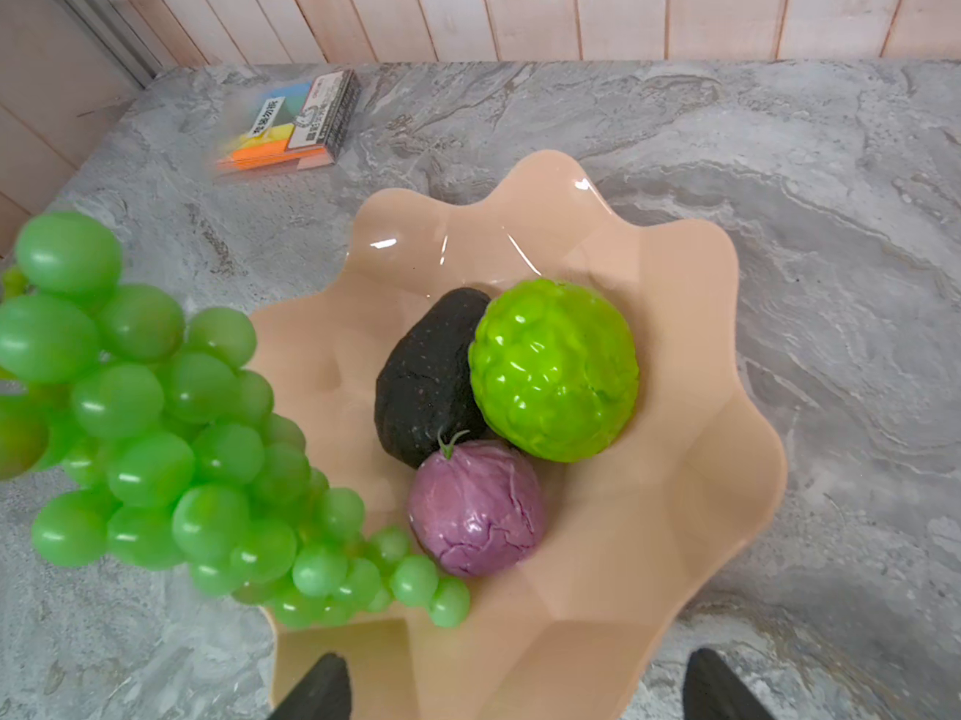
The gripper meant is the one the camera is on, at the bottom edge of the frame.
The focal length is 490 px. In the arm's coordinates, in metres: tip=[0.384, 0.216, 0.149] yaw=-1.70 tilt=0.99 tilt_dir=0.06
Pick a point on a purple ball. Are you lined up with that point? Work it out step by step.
Purple ball: pixel (474, 497)
Going straight down, the gripper lands at: (582, 685)
Gap right in the picture ≈ -0.040 m
Gap up in the picture ≈ 0.061 m
Picture right, in the arm's axes = (cos(yaw), sin(yaw)) = (cos(-1.70), sin(-1.70)) = (-0.129, -0.992)
Picture up, in the arm's axes = (-sin(yaw), cos(yaw)) = (0.992, -0.129)
Move = gap right × picture right + gap up × picture up = -0.040 × (-0.129, -0.992) + 0.061 × (0.992, -0.129) = (0.066, 0.032) m
Target = tip + move = (0.384, 0.216) + (0.066, 0.032) = (0.450, 0.248) m
Length of the move = √(0.066² + 0.032²) = 0.073 m
Lined up (within 0.02 m)? 0.073 ≥ 0.02, so no
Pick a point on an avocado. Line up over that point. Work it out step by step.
Avocado: pixel (425, 402)
Going straight down, the gripper lands at: (582, 685)
Gap right in the picture ≈ -0.068 m
Gap up in the picture ≈ 0.107 m
Picture right, in the arm's axes = (cos(yaw), sin(yaw)) = (cos(-1.70), sin(-1.70)) = (-0.129, -0.992)
Picture up, in the arm's axes = (-sin(yaw), cos(yaw)) = (0.992, -0.129)
Move = gap right × picture right + gap up × picture up = -0.068 × (-0.129, -0.992) + 0.107 × (0.992, -0.129) = (0.115, 0.054) m
Target = tip + move = (0.384, 0.216) + (0.115, 0.054) = (0.499, 0.270) m
Length of the move = √(0.115² + 0.054²) = 0.127 m
Lined up before moving (within 0.02 m)? 0.127 ≥ 0.02, so no
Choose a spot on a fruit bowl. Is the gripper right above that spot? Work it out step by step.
Fruit bowl: pixel (527, 680)
Going straight down, the gripper lands at: (582, 685)
Gap right in the picture ≈ -0.021 m
Gap up in the picture ≈ 0.002 m
Picture right, in the arm's axes = (cos(yaw), sin(yaw)) = (cos(-1.70), sin(-1.70)) = (-0.129, -0.992)
Picture up, in the arm's axes = (-sin(yaw), cos(yaw)) = (0.992, -0.129)
Move = gap right × picture right + gap up × picture up = -0.021 × (-0.129, -0.992) + 0.002 × (0.992, -0.129) = (0.005, 0.021) m
Target = tip + move = (0.384, 0.216) + (0.005, 0.021) = (0.389, 0.237) m
Length of the move = √(0.005² + 0.021²) = 0.022 m
Lined up (within 0.02 m)? 0.022 ≥ 0.02, so no
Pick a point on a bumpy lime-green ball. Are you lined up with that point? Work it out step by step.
Bumpy lime-green ball: pixel (552, 357)
Going straight down, the gripper lands at: (582, 685)
Gap right in the picture ≈ -0.003 m
Gap up in the picture ≈ 0.104 m
Picture right, in the arm's axes = (cos(yaw), sin(yaw)) = (cos(-1.70), sin(-1.70)) = (-0.129, -0.992)
Picture up, in the arm's axes = (-sin(yaw), cos(yaw)) = (0.992, -0.129)
Move = gap right × picture right + gap up × picture up = -0.003 × (-0.129, -0.992) + 0.104 × (0.992, -0.129) = (0.104, -0.010) m
Target = tip + move = (0.384, 0.216) + (0.104, -0.010) = (0.488, 0.206) m
Length of the move = √(0.104² + (-0.010)²) = 0.104 m
Lined up (within 0.02 m)? 0.104 ≥ 0.02, so no
